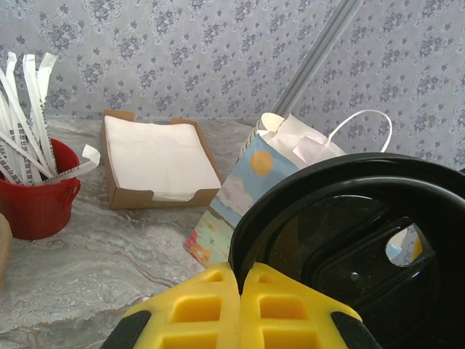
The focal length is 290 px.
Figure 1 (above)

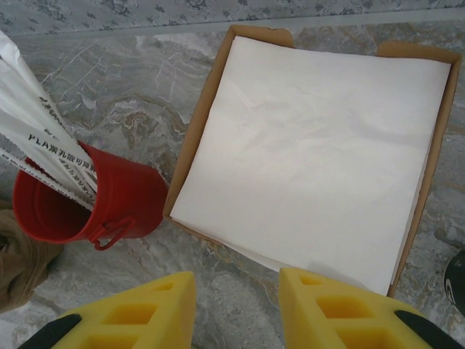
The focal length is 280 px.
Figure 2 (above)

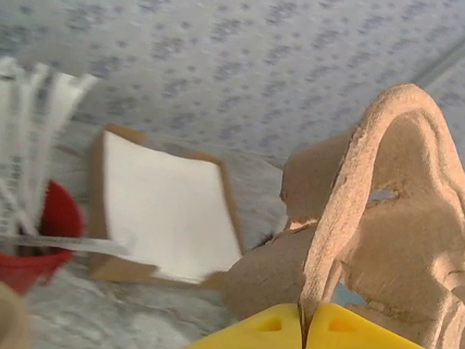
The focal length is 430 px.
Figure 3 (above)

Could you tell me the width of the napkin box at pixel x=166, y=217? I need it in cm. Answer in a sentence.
It measures about 22.2 cm.
